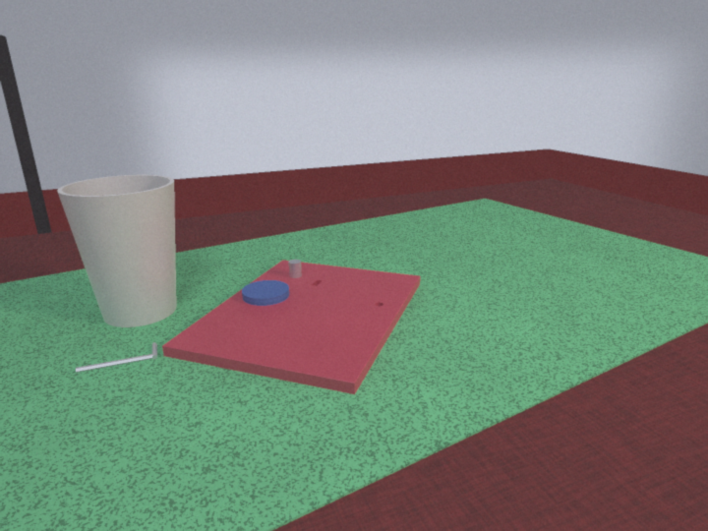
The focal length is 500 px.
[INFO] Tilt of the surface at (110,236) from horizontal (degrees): 84
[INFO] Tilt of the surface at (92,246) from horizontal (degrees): 83
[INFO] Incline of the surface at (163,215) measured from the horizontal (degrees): 83
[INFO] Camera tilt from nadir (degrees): 69
